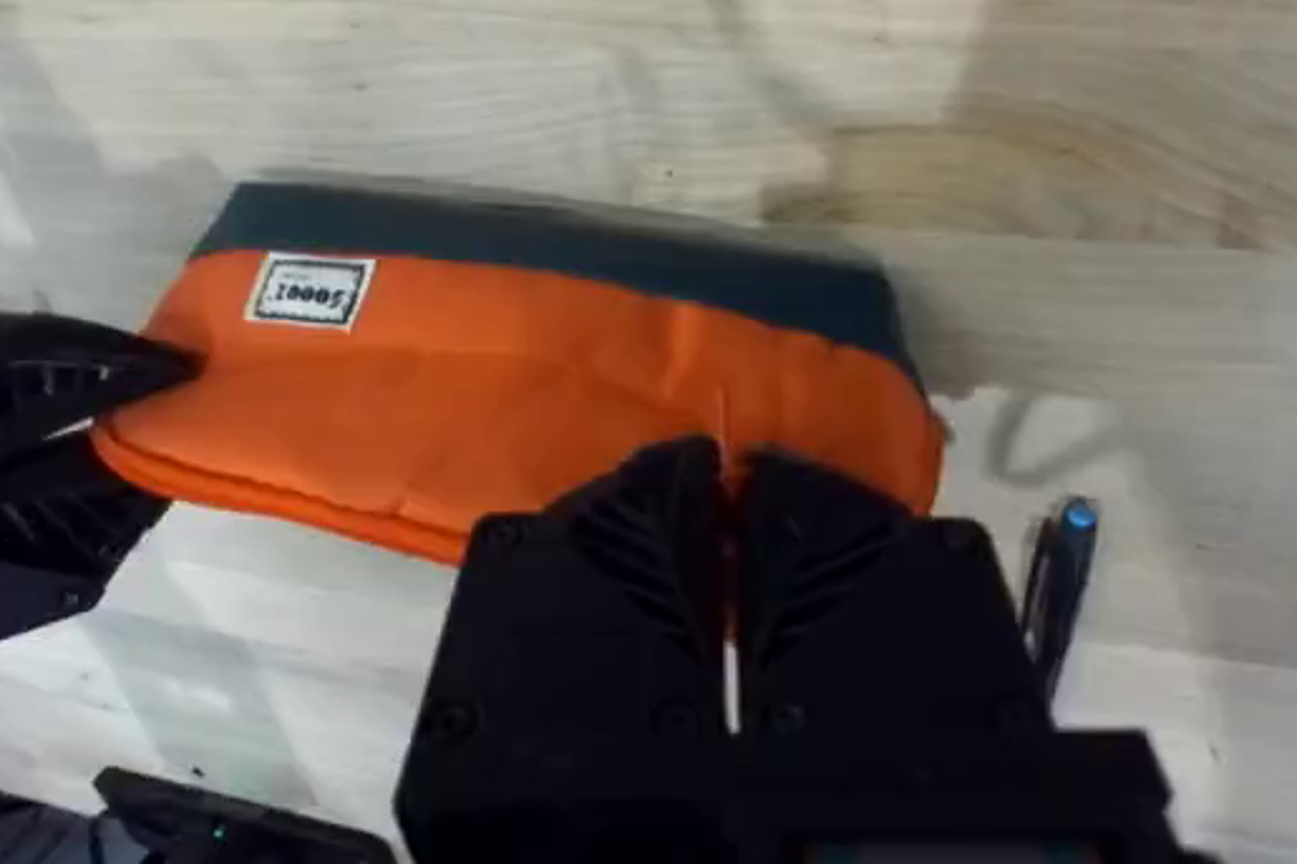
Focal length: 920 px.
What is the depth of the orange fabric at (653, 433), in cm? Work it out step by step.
Physical size ≈ 19.9 cm
Opposite edges: (193, 382), (939, 465)
Size in the image = √((939 − 193)² + (465 − 382)²) = 751 px
Depth = focal length × physical size ÷ size in the image = 920 × 19.9 ÷ 751 = 24.4 cm
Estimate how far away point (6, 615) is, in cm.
25.0
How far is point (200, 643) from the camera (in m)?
0.46
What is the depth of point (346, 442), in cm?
22.6
